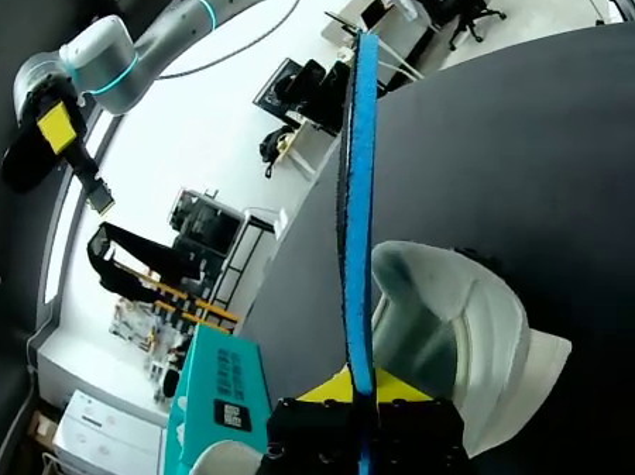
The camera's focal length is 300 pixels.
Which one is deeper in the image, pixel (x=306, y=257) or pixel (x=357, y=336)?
pixel (x=306, y=257)
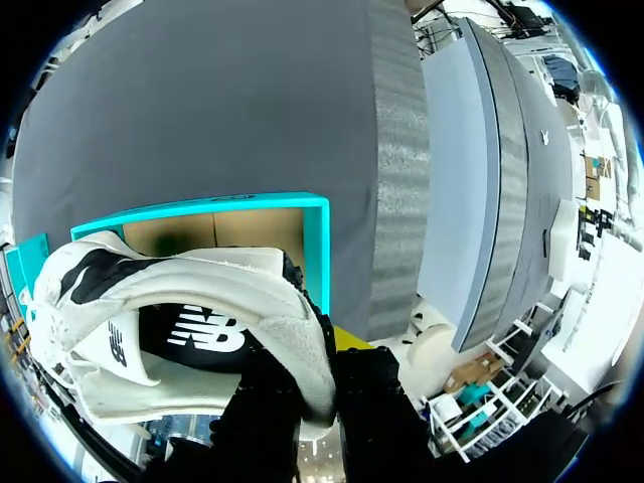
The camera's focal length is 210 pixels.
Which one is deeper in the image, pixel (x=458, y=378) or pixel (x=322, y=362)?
pixel (x=458, y=378)
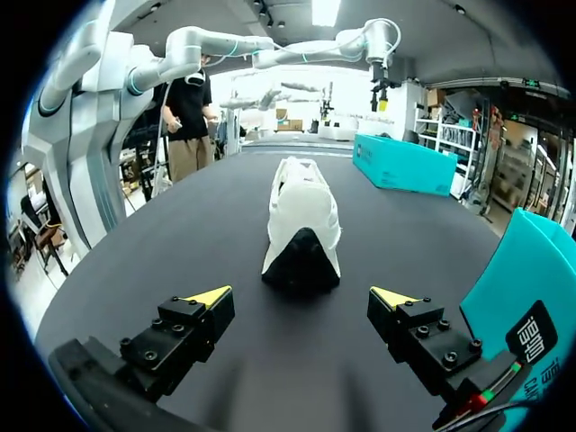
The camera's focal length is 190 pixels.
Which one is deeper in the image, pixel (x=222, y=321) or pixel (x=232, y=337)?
pixel (x=232, y=337)
